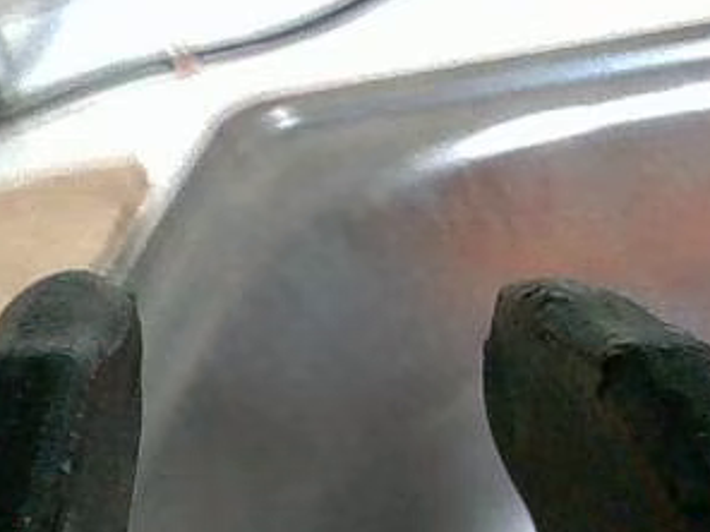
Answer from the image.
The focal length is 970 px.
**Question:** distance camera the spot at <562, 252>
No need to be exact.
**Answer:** 31 cm

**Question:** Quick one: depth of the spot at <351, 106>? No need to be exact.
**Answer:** 32 cm

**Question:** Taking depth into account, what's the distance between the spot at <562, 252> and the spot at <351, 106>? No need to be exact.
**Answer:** 8 cm

